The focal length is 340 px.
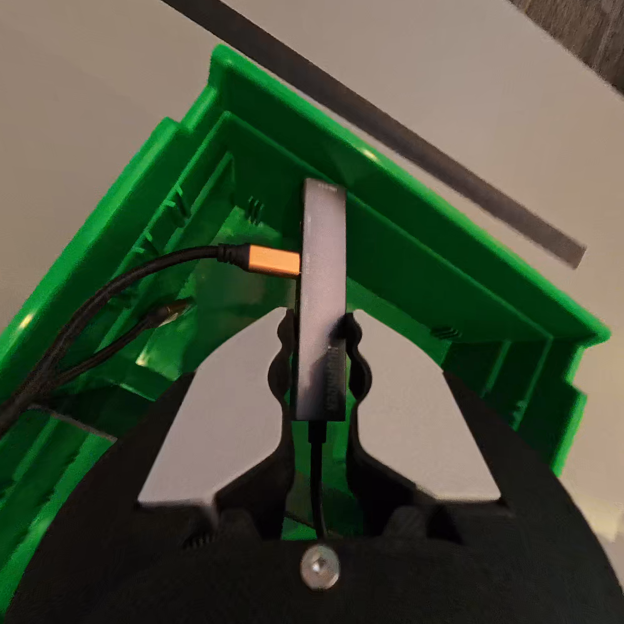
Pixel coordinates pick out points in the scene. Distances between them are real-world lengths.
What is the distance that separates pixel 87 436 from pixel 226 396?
0.514 feet

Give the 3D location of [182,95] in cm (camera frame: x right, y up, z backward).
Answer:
(-8.2, 13.6, -22.9)

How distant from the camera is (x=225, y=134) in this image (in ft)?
0.526

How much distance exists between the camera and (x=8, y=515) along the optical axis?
0.153 metres

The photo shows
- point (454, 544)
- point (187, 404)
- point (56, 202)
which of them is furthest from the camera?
point (56, 202)

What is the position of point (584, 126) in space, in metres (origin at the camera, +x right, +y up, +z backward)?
(0.245, 0.164, -0.305)

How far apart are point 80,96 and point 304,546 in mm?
269

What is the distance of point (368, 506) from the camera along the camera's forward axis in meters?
0.072

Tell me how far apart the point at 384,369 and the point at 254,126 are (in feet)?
0.392

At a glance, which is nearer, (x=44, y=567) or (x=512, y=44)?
(x=44, y=567)

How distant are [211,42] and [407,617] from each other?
30.2 cm

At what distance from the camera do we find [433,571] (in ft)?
0.152

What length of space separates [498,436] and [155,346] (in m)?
0.190

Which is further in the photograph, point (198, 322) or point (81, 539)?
point (198, 322)

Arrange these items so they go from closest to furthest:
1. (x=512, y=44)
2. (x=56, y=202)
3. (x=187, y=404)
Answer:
1. (x=187, y=404)
2. (x=56, y=202)
3. (x=512, y=44)

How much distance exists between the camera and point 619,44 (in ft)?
4.429

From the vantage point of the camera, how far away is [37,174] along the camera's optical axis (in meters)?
0.205

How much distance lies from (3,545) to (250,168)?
0.223 meters

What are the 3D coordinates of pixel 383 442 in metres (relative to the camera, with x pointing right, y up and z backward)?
(0.016, -0.029, -0.072)

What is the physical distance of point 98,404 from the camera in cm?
15.7

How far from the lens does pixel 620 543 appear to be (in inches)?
11.84

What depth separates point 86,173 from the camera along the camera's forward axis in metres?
0.211
